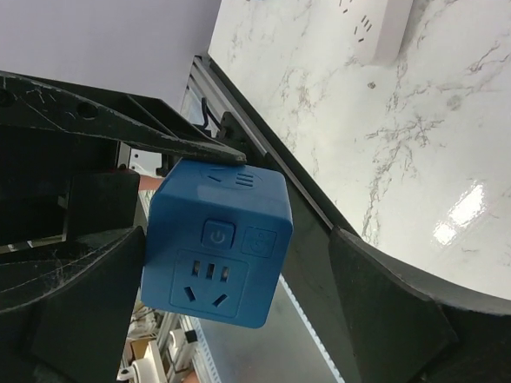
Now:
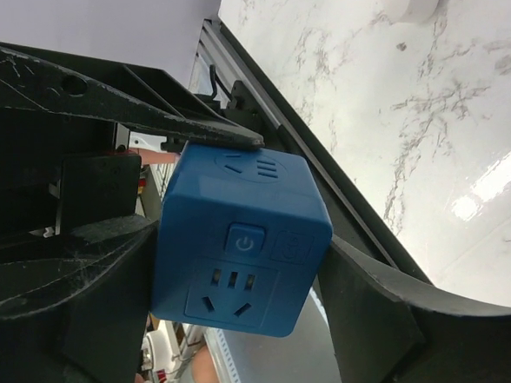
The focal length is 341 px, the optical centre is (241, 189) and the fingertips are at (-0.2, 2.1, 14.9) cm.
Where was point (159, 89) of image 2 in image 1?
[157, 115]
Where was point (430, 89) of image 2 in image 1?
[397, 122]
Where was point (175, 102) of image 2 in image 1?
[170, 126]
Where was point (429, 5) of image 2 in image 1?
[392, 52]
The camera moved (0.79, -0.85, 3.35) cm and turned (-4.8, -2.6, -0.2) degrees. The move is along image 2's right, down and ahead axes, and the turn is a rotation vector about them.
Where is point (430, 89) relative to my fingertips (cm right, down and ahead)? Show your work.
Match in image 1: (397, 122)
Lens distortion: small, but the shift is too small to rely on once the turn is undone
Depth ~ 29.4 cm
Right of the camera ~ 16.5 cm
Down from the camera ~ -8.7 cm
Offset = (right, down, depth) - fingertips = (16.5, -8.7, 29.4) - (-0.2, 2.1, 14.9) = (16.7, -10.8, 14.5) cm
Between the fingers? no
